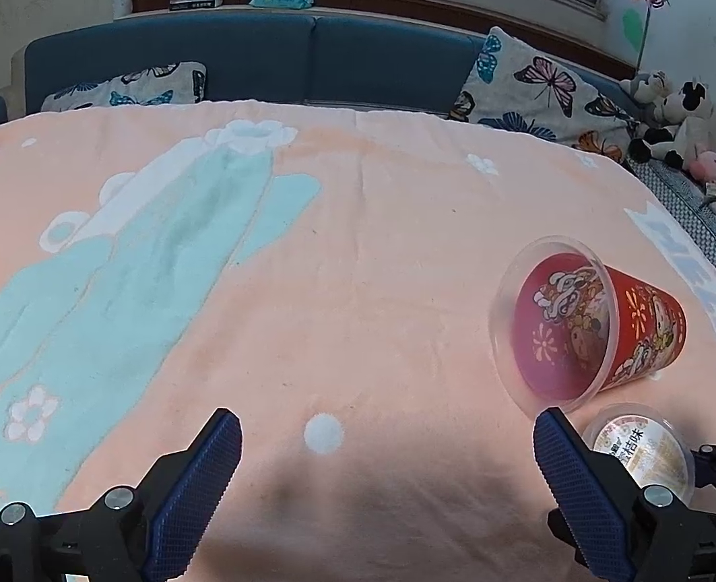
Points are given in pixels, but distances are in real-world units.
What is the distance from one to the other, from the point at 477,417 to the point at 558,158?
427 mm

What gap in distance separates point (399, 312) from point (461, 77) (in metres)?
1.09

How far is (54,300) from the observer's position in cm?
22.2

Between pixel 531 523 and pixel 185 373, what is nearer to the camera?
pixel 531 523

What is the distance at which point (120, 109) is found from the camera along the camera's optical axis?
0.44m

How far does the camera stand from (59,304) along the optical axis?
22.0 centimetres

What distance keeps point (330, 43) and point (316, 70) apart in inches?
3.60

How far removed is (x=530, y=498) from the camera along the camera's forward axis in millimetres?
169

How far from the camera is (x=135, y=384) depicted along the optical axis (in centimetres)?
19.1

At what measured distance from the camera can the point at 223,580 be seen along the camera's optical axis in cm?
13.0

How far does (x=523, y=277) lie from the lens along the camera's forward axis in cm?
22.6

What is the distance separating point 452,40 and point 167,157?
1015 mm

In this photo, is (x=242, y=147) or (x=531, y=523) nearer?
(x=531, y=523)

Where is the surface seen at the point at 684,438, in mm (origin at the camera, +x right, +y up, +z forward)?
(212, -96, 196)

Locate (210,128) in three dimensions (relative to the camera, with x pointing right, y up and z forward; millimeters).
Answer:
(-161, 175, 406)

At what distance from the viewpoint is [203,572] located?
131 millimetres

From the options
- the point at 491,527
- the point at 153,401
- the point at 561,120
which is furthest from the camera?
the point at 561,120

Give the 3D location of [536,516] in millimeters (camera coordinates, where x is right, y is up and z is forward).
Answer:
(83, -107, 162)

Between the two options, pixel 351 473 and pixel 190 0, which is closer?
pixel 351 473

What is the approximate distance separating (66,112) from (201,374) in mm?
509

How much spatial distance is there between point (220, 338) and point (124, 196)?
7.34 inches

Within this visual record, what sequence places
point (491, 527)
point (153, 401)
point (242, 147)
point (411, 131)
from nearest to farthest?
point (491, 527) → point (153, 401) → point (242, 147) → point (411, 131)

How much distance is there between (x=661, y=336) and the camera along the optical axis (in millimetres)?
183
